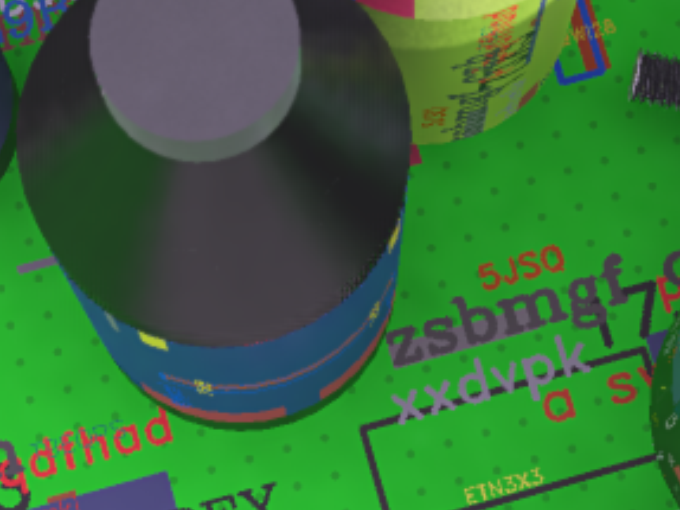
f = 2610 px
What distance separates the surface at (472, 221) from the camera? -> 55.7 cm.
What distance separates the surface at (444, 98) from the camera? -> 51.7 cm.
What distance separates the surface at (432, 217) from the camera? -> 55.7 cm.
